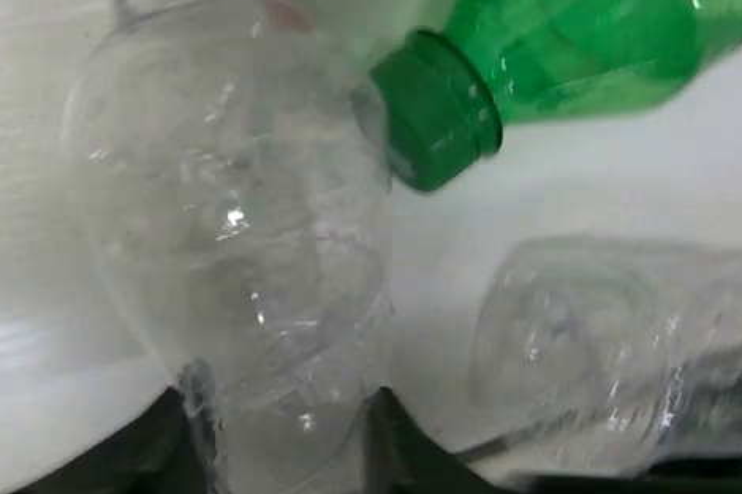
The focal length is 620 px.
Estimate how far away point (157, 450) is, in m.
0.097
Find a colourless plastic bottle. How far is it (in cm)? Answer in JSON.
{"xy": [230, 178], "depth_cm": 14.3}
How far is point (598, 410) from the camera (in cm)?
25.1
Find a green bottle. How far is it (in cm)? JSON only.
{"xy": [564, 24], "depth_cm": 12.4}
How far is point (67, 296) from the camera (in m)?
0.155
